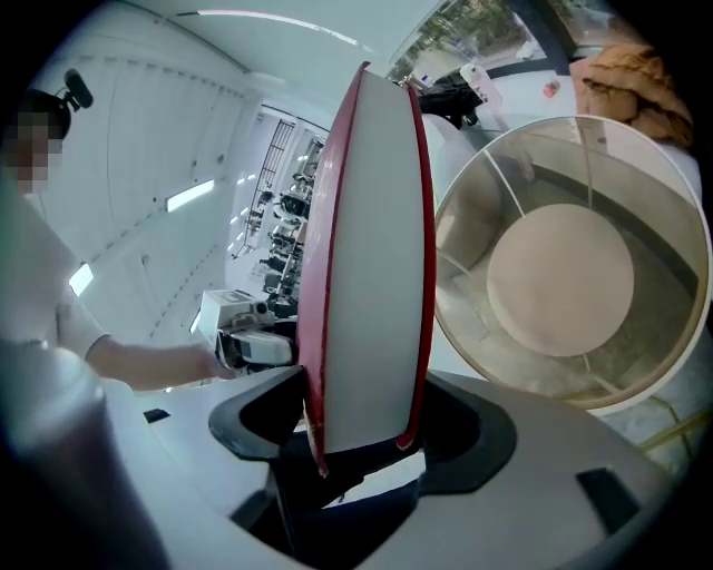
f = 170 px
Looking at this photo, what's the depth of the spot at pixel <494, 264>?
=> 48 cm
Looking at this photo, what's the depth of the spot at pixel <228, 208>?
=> 339 cm
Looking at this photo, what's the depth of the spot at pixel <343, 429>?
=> 6 cm
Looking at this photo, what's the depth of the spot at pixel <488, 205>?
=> 44 cm
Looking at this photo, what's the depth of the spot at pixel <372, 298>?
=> 7 cm
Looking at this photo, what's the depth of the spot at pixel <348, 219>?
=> 6 cm
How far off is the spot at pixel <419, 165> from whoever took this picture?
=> 7 cm
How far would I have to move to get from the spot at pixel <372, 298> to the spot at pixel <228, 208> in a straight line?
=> 508 cm
